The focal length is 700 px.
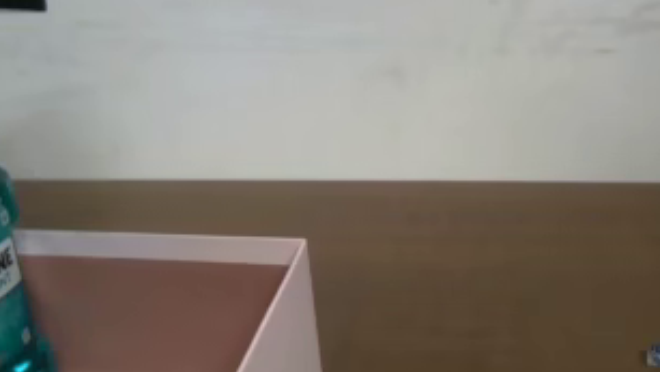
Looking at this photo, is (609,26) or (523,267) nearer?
(523,267)

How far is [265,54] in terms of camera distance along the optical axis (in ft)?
2.02

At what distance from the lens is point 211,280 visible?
0.36 metres

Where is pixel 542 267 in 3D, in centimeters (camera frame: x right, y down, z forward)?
(14.9, 5.7, 47.6)

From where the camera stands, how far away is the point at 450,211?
22.42 inches

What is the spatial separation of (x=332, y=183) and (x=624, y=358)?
0.33m

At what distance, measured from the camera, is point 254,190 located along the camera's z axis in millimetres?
644

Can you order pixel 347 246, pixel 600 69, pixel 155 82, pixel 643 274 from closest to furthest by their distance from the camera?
pixel 643 274
pixel 347 246
pixel 600 69
pixel 155 82

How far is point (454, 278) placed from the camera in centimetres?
47.1

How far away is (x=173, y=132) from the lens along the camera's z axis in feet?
2.17

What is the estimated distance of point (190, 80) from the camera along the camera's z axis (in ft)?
2.09

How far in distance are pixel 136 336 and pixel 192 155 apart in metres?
0.30

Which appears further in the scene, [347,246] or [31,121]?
[31,121]

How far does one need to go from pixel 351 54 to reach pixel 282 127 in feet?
0.30

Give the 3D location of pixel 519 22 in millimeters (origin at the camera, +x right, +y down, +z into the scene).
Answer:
(152, -130, 562)

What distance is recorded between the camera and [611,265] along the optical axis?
472mm

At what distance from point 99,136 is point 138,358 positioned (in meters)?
0.33

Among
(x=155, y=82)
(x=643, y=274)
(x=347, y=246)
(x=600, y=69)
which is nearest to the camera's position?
(x=643, y=274)

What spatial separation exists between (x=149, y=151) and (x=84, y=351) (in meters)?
0.30

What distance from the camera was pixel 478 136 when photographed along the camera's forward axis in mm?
607

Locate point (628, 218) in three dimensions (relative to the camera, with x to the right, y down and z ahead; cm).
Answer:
(23.7, 2.5, 53.6)

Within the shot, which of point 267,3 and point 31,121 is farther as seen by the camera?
point 31,121

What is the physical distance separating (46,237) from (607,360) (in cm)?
31.3
